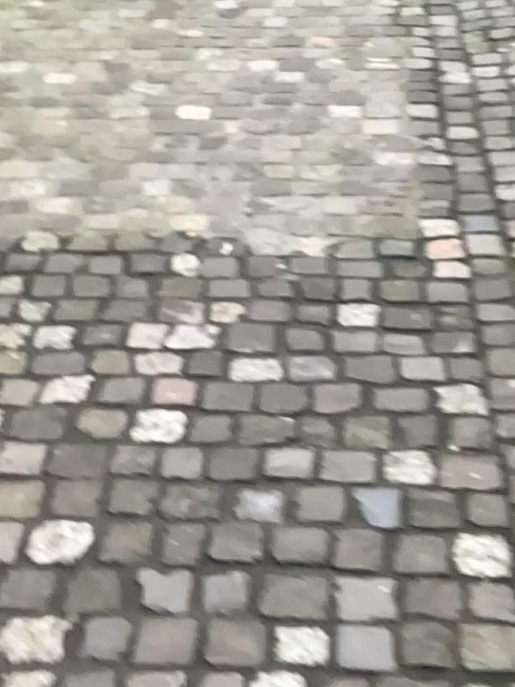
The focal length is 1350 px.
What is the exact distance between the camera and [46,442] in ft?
7.96

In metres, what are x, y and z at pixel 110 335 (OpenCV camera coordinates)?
(-0.30, -0.02, 2.73)

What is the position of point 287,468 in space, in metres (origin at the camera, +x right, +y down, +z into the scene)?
(0.05, 0.22, 2.36)

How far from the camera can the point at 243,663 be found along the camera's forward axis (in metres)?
1.98

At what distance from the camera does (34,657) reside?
198 cm

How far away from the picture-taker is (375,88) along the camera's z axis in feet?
12.7

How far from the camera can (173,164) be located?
346cm

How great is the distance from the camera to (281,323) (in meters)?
2.77

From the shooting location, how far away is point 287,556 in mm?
2176

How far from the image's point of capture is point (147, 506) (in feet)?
7.47

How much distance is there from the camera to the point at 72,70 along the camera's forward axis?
13.3 feet
